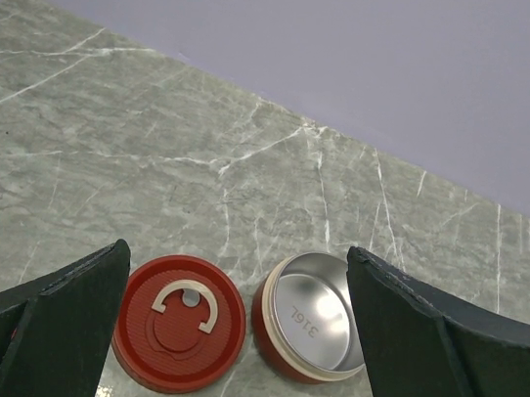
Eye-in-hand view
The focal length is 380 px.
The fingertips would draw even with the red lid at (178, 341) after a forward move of 1.3 in.
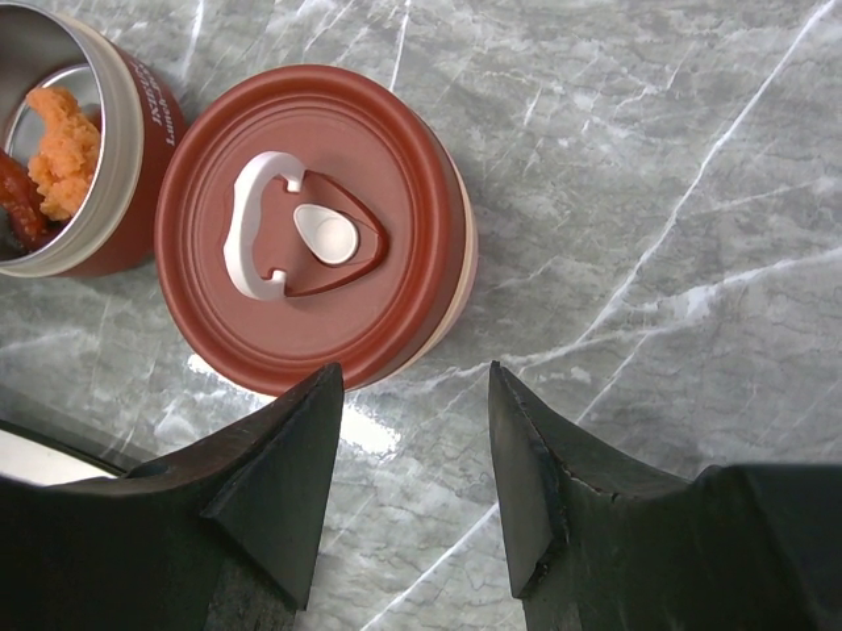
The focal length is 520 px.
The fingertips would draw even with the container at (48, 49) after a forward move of 6.7 in.
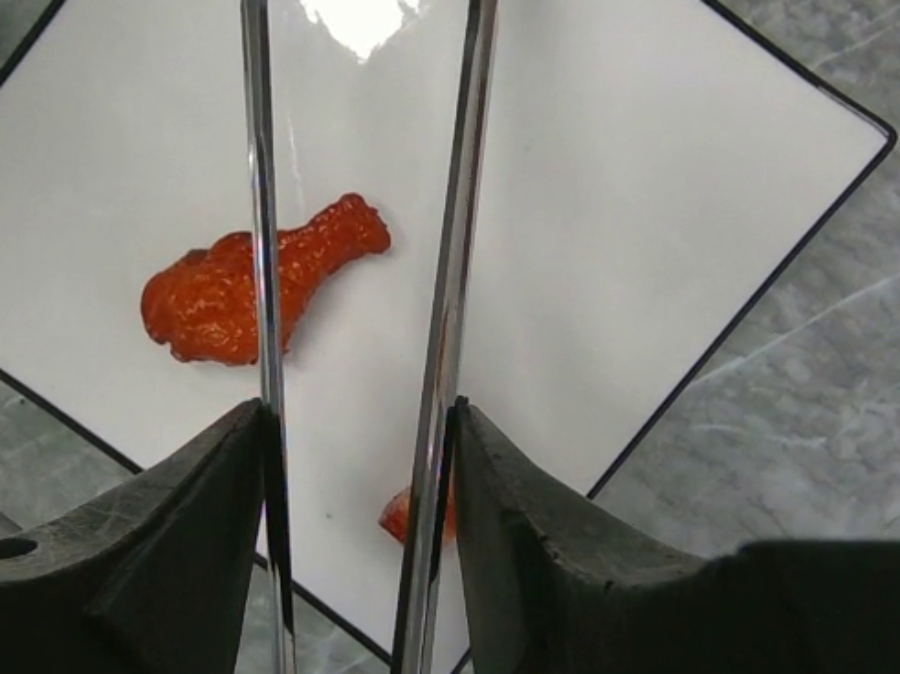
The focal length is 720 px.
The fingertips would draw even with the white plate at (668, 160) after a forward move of 3.7 in.
